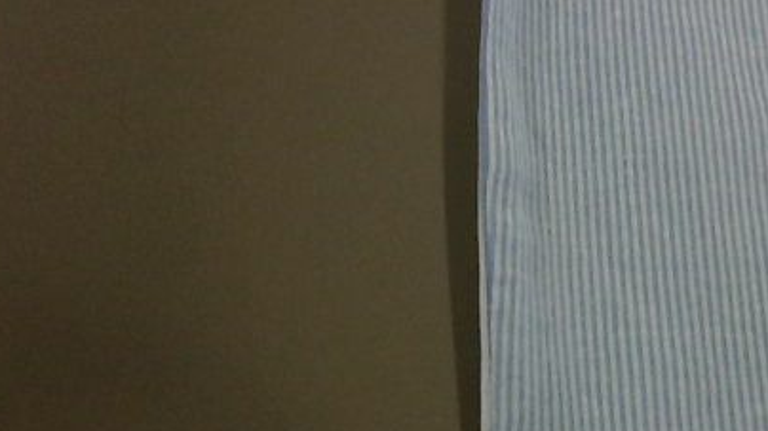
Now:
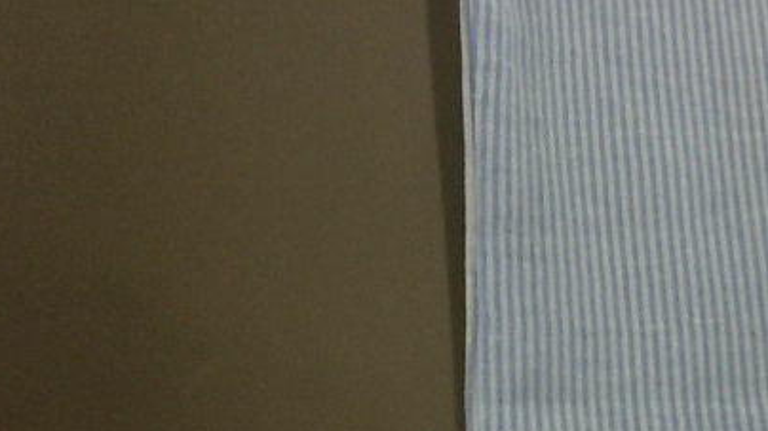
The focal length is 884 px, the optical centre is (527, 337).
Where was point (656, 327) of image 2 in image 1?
out of view
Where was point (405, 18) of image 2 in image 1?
[427, 224]
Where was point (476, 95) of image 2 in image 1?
[491, 300]
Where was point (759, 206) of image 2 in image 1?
[750, 404]
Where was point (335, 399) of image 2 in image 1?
out of view
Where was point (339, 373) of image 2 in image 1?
out of view
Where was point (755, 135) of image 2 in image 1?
[747, 336]
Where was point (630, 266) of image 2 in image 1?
out of view
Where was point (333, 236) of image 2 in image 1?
out of view
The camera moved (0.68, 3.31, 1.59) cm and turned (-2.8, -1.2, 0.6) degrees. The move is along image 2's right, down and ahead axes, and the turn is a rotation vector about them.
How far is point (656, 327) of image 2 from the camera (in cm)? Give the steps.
Same point in image 1: out of view, so can't triangulate
Depth ≈ 18.1 cm
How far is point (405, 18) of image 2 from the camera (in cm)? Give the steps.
Same point in image 1: (427, 224)
Lens distortion: small
With the camera's turn undone = (427, 224) rotated by (2.8, 1.2, -0.6) degrees = (444, 181)
Parallax in y = 181 − 18 = 163 px
Pixels from centre = 181 − 337 = -156 px
Depth = (focal length × move down − pixels from centre × move ahead) ÷ parallax = (884 × 3.31 − (-156) × 1.59) ÷ 163 = (2926.04 − (-248.04)) ÷ 163 = 3174.08 ÷ 163 = 19.5 cm
